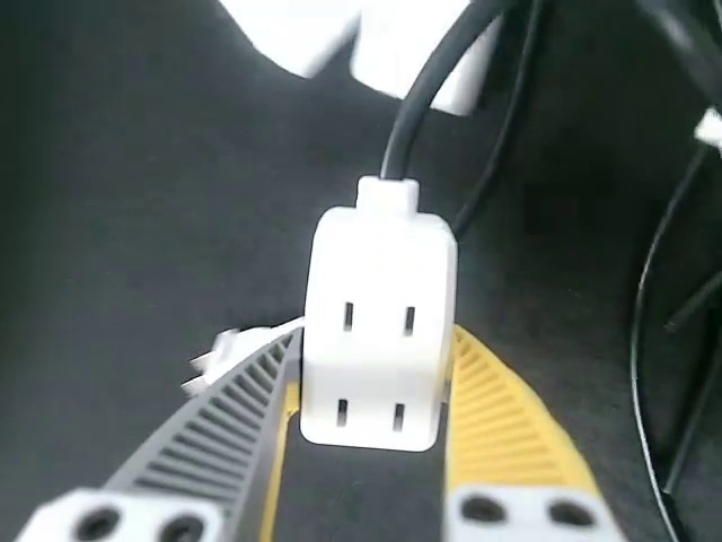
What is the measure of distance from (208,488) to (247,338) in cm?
10.5

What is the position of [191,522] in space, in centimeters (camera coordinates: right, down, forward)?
(-2.2, 3.6, 7.1)

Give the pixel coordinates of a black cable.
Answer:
(414, 103)

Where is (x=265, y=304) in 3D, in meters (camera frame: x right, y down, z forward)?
(-0.030, 0.015, 0.188)

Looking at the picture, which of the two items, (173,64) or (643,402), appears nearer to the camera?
(643,402)

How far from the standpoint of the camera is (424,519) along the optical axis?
0.575ft

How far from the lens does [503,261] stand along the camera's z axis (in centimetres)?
15.1

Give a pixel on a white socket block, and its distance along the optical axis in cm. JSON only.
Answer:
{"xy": [379, 328], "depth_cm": 10.9}

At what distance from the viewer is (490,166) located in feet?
0.485

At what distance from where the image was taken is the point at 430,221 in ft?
0.360

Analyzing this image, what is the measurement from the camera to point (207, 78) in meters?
0.181

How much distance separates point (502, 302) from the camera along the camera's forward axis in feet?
0.502

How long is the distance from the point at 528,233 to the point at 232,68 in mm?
112

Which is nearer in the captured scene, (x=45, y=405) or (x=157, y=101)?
(x=157, y=101)

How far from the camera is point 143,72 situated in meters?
0.193

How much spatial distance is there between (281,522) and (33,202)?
0.176 metres

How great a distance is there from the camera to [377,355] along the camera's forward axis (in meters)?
0.110

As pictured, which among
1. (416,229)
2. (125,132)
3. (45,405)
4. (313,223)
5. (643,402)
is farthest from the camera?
(45,405)

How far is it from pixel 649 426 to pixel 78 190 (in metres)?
0.225
